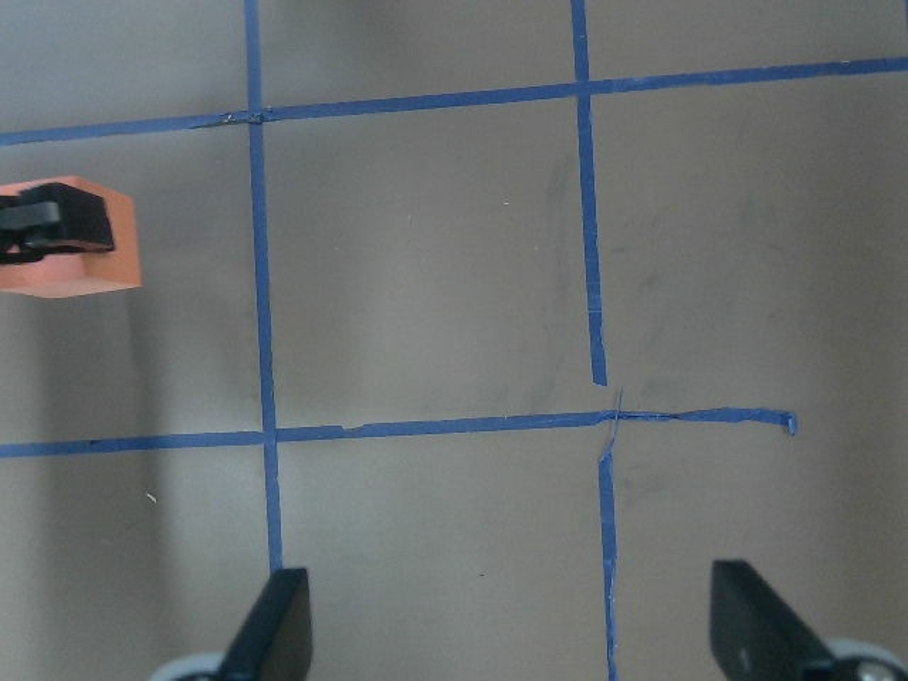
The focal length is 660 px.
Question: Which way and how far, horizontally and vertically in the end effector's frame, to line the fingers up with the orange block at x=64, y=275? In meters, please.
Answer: Move the gripper 0.212 m left and 0.073 m up.

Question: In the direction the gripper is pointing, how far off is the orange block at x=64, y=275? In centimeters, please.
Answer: Looks like 17.8 cm.

